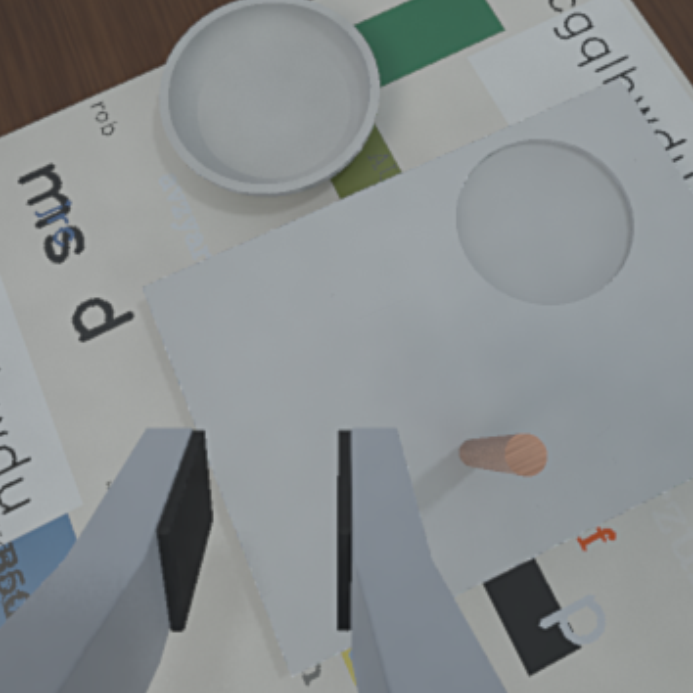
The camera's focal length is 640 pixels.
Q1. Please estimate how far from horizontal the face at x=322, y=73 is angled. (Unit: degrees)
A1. 0

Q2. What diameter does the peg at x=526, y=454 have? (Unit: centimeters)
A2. 0.7

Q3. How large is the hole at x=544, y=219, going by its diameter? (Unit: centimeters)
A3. 5.2

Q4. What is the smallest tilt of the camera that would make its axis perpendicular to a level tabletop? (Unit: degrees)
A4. 9

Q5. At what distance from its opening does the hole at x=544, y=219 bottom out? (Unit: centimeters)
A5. 0.3

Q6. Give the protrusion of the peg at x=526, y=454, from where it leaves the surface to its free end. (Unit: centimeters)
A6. 6.2

